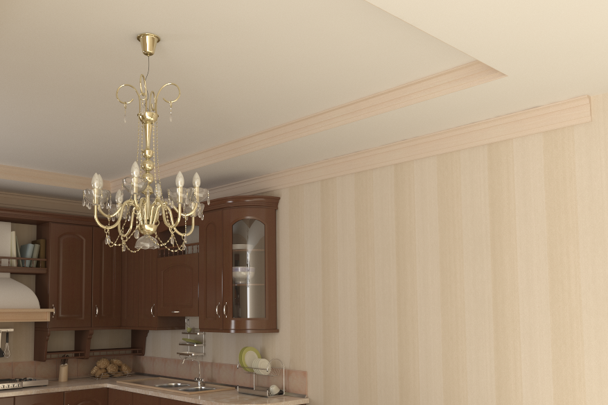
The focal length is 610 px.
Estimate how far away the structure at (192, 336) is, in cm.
533.8
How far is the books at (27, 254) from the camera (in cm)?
538.0
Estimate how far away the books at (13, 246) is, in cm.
529.9
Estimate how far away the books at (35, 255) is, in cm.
540.7
